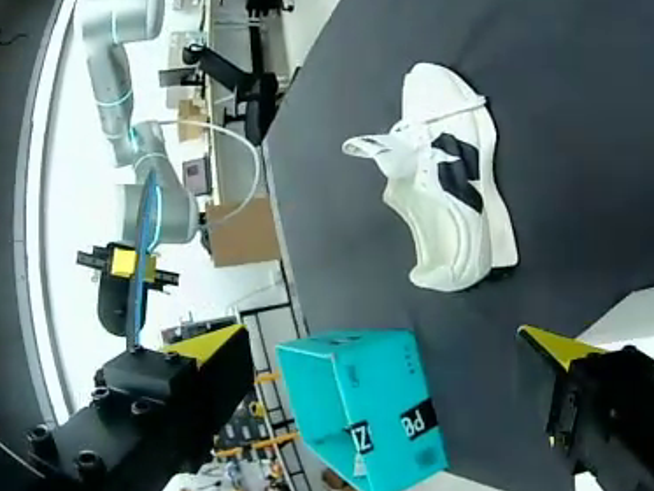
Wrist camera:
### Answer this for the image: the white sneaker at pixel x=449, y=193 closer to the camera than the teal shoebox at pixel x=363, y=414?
yes

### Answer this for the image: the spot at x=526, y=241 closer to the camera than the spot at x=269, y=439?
yes

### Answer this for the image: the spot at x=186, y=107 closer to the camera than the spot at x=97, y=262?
no

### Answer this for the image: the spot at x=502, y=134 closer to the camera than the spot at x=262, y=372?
yes

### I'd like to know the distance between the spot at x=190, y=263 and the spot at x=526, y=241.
roughly 3224 millimeters

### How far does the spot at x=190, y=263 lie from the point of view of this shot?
roughly 3235 millimeters

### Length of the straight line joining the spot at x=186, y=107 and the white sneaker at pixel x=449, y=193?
roughly 3291 millimeters

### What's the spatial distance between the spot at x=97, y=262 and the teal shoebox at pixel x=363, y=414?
roughly 442 millimeters

